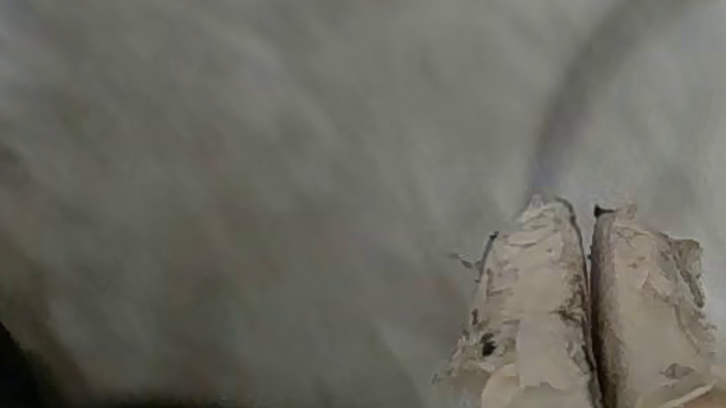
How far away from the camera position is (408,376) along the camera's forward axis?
0.54 meters

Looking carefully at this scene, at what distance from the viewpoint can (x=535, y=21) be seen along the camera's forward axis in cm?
46.1

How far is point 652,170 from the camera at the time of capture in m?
0.48

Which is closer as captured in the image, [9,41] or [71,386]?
[9,41]

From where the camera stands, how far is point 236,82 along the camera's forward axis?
1.609 ft

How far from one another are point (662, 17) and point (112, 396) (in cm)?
39.1

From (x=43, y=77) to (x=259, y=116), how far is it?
0.11 metres

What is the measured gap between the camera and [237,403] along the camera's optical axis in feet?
1.84

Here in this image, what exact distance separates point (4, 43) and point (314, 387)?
9.84 inches

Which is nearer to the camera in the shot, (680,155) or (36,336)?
(680,155)

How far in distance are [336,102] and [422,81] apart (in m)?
0.05

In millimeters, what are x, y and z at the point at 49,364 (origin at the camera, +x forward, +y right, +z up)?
(563, -185, -98)

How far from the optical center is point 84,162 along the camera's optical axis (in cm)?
51.5

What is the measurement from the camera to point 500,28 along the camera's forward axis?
46.4cm

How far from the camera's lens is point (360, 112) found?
0.49m

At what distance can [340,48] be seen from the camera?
478 millimetres

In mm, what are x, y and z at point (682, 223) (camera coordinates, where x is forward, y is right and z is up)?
(491, 182, -11)

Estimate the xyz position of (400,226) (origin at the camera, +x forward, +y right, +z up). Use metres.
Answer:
(0.508, 0.022, -0.013)

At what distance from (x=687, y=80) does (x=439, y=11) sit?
135mm

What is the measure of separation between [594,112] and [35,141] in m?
0.30
